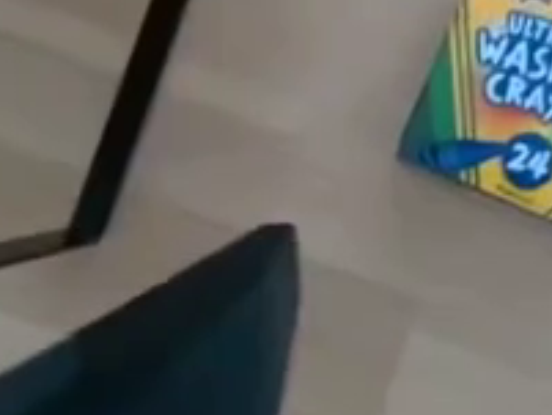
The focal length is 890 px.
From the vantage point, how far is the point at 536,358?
0.900ft

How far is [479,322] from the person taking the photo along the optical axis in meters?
0.277

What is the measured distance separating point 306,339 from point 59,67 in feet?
0.381

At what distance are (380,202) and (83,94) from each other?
10.0 centimetres

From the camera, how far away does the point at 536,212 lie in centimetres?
24.7

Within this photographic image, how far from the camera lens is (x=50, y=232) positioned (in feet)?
0.988

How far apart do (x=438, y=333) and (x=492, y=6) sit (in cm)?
10.3

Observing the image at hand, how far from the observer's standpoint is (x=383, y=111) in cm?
28.0

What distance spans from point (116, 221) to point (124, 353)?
223 millimetres

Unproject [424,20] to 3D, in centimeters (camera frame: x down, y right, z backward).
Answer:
(-5.9, 4.7, -27.6)

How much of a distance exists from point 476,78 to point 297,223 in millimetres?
75

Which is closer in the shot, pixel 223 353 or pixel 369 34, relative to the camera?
pixel 223 353

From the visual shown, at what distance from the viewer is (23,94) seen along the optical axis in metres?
0.301

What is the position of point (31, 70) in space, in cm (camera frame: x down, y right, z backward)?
(-4.4, -7.5, -30.0)

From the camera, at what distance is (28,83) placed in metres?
0.301

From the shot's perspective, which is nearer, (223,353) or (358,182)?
(223,353)

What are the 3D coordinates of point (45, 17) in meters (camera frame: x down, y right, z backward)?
(-0.061, -0.071, -0.299)

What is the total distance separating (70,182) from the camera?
0.983 feet

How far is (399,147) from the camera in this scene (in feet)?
0.837

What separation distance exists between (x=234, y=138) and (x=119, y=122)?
36 mm
